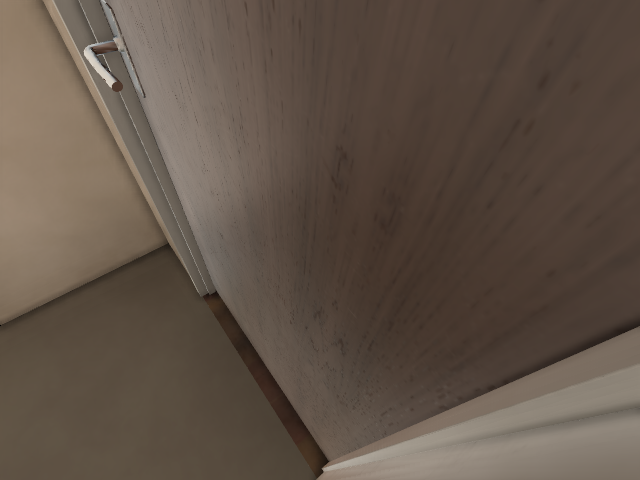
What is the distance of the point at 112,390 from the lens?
46.72 inches

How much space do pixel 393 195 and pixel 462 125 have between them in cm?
6.2

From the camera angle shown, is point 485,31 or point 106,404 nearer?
point 485,31

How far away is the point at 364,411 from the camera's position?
18.36 inches

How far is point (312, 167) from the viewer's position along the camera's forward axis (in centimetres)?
25.5

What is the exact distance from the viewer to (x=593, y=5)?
0.090 metres

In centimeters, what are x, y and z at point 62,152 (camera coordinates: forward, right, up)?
(100.8, -76.6, 26.0)

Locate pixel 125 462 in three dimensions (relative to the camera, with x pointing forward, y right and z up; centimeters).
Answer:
(107.2, -61.5, -70.4)

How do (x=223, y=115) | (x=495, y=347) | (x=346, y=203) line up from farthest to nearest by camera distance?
(x=223, y=115)
(x=346, y=203)
(x=495, y=347)

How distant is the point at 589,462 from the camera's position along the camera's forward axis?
99mm

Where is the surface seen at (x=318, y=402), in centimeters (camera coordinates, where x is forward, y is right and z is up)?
(72.8, -0.3, -34.9)

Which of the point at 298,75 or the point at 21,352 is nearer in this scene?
the point at 298,75

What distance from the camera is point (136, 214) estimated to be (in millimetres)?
1330

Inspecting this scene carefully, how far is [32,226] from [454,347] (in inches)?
53.47

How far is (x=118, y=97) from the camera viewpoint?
2.263ft

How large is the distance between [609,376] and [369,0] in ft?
0.543

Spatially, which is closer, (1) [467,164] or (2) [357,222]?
(1) [467,164]

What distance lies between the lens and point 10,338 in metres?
1.263

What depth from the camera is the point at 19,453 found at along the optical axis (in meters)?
1.066

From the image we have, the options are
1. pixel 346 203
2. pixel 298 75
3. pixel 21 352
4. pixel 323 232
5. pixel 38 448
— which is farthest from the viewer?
pixel 21 352

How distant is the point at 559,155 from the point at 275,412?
126.3 centimetres

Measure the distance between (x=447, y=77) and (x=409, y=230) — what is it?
0.286 feet

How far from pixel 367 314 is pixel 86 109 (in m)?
1.069
